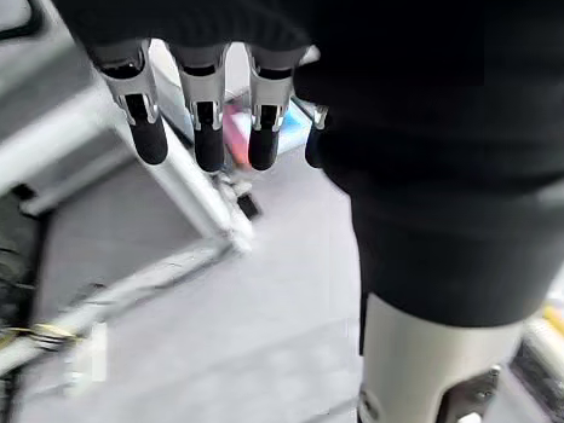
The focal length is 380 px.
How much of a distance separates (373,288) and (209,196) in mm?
654

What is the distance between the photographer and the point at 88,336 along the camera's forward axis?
32.29 inches

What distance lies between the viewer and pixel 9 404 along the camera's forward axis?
0.77m

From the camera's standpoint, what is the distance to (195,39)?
0.07 metres

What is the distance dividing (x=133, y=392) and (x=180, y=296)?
0.22 metres

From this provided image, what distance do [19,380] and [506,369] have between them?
96.4 centimetres

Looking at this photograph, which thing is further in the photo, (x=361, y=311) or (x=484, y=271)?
(x=361, y=311)

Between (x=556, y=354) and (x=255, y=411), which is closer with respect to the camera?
(x=556, y=354)

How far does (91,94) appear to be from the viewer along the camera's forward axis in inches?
22.55

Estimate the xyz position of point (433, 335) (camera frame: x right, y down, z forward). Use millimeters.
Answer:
(29, 24, 74)

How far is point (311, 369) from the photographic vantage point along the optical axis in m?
0.62

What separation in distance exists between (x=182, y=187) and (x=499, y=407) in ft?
1.99

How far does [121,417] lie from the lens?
66.8 centimetres

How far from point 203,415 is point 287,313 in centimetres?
23.3

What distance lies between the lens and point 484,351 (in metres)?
0.07

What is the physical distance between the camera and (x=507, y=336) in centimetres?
7.5

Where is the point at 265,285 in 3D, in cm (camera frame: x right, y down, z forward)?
(-3.7, 15.6, 77.0)

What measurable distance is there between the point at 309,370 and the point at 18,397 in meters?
0.67

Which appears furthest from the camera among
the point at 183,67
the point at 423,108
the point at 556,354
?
the point at 556,354

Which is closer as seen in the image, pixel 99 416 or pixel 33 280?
pixel 99 416

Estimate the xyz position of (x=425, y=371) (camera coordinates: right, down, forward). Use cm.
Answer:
(3.0, 3.4, 7.9)

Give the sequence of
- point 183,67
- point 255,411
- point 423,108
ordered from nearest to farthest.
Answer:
point 423,108 < point 183,67 < point 255,411

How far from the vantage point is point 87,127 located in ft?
1.88
